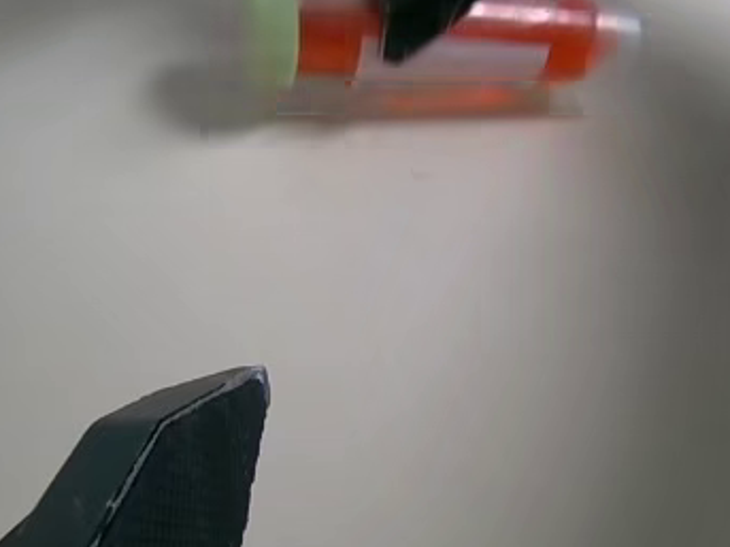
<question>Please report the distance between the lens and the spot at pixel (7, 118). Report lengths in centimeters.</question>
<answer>It's about 23.8 cm away.</answer>
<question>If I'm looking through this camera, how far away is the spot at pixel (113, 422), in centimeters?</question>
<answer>Somewhere near 7.9 cm.</answer>
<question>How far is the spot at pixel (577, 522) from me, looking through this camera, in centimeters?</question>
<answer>Around 15.5 cm.</answer>
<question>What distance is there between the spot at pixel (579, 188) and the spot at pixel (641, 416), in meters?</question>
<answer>~0.085 m</answer>
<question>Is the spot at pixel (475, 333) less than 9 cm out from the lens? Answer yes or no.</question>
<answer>No</answer>
